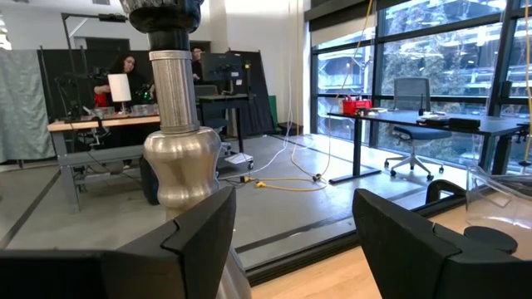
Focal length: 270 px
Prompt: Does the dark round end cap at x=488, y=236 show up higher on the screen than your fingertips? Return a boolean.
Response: False

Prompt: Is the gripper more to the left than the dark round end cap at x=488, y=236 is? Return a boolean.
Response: True

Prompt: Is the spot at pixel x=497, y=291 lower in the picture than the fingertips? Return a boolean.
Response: True

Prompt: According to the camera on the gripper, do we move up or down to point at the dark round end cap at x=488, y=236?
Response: Down

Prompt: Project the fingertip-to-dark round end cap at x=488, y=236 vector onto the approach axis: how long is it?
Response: 0.152 metres

